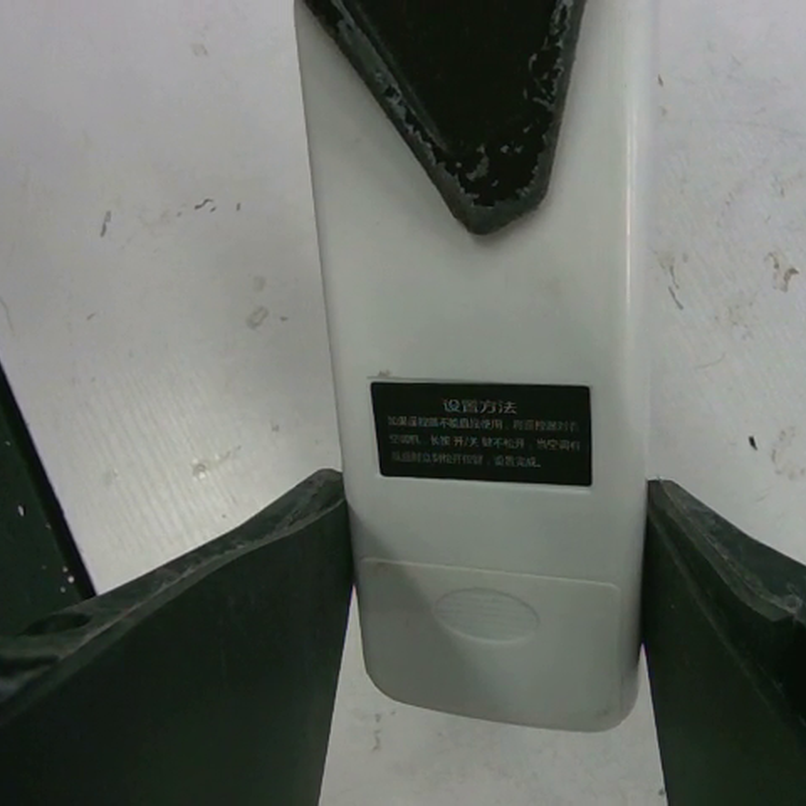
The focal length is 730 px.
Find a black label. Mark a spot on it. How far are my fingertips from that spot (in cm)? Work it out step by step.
Where the fingertips would meet: at (493, 491), depth: about 14.9 cm
Black label: at (476, 432), depth: about 11.8 cm
Forward = object depth - fingertip depth = 11.8 - 14.9 = -3.1 cm
Right of the fingertips: about -0.2 cm
Down from the fingertips: about -1.3 cm
Total distance = sqrt(forward^2 + right^2 + down^2) = sqrt((-3.1)^2 + (-0.2)^2 + (-1.3)^2) = 3.4 cm
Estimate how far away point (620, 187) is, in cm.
10.3
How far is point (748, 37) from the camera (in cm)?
39.4
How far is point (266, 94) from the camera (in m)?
0.359
